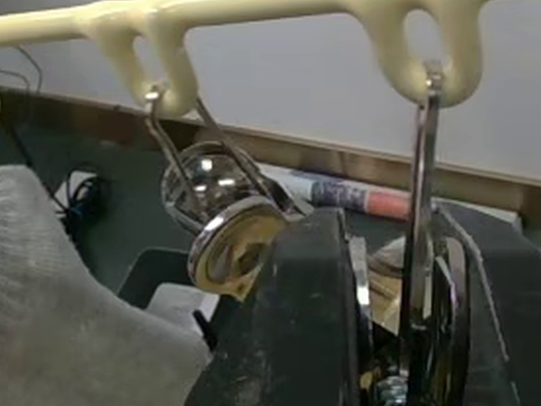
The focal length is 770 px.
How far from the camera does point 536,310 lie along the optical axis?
7.2 cm

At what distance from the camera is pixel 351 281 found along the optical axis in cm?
7.8

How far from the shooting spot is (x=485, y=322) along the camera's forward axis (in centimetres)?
7.3

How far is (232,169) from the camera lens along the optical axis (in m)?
0.127

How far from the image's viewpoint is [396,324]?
0.315 ft

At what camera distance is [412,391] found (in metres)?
0.085

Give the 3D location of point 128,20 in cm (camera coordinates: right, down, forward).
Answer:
(-2.2, -2.8, 11.7)

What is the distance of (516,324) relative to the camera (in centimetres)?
7.1

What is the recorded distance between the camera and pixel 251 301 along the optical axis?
0.077m

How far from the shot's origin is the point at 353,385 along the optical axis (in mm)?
66
